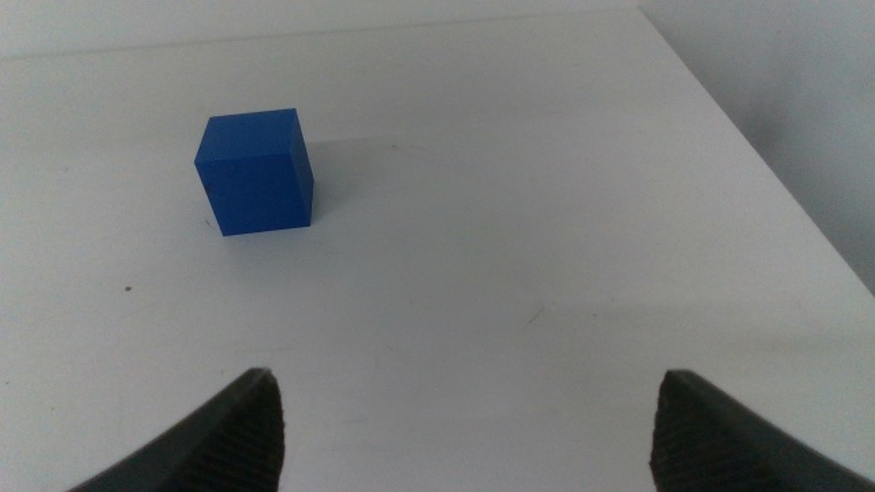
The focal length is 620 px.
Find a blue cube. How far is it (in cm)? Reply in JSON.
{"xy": [250, 161], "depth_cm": 33.6}
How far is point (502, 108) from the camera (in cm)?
46.4
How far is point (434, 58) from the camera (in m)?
0.540
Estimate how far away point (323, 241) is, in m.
0.359
